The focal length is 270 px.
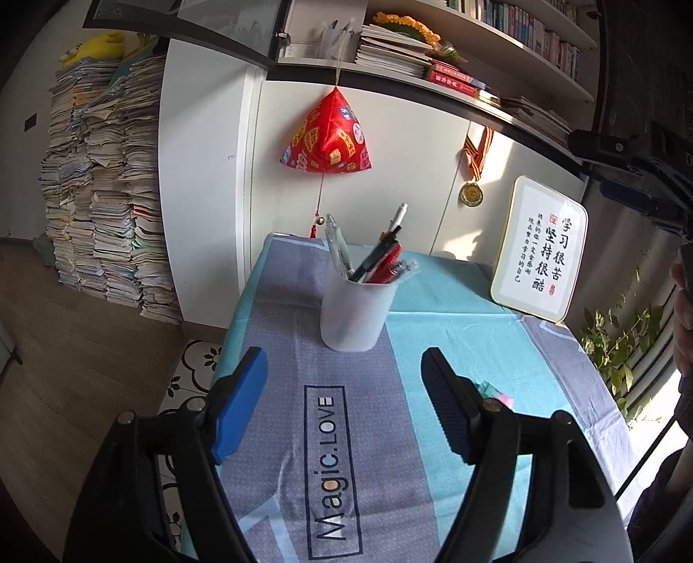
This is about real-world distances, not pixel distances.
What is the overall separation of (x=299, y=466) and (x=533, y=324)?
1.408 ft

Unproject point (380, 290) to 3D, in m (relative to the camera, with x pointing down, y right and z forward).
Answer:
(0.007, 0.029, 0.237)

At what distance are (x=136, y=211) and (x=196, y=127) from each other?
0.42 meters

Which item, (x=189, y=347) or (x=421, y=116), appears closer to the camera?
(x=421, y=116)

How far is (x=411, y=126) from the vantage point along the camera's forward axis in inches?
21.52

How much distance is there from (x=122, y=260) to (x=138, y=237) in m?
0.15

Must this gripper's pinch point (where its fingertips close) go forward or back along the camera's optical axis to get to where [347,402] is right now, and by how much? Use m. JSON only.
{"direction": "forward", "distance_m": 0.099}

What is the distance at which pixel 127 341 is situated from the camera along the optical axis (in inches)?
28.91

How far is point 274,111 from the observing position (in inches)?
20.15

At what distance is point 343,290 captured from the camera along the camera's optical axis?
237mm

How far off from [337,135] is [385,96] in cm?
20.5

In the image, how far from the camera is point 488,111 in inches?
20.64

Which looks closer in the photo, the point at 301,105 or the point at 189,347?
the point at 301,105

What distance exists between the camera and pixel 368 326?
0.867 ft

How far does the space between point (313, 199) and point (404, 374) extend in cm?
51.4

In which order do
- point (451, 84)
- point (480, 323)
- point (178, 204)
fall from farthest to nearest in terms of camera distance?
point (178, 204)
point (451, 84)
point (480, 323)

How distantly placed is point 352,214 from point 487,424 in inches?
25.70

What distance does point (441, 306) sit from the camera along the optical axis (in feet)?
1.25

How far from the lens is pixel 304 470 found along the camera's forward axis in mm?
168

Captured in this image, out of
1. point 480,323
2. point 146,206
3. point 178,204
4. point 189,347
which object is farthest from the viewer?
point 189,347

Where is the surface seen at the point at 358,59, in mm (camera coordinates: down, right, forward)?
(-560, 26, 492)

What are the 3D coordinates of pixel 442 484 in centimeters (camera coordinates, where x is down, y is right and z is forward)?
(17.2, 8.1, 16.8)

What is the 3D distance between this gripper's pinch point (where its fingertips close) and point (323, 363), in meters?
0.14

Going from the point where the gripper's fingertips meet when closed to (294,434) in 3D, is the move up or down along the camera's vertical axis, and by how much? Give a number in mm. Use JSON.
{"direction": "down", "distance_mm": 91}

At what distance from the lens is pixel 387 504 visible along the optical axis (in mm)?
152

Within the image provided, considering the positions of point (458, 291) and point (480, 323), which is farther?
point (458, 291)

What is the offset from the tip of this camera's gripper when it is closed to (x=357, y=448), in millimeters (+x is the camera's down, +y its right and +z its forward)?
(105, 8, 62)
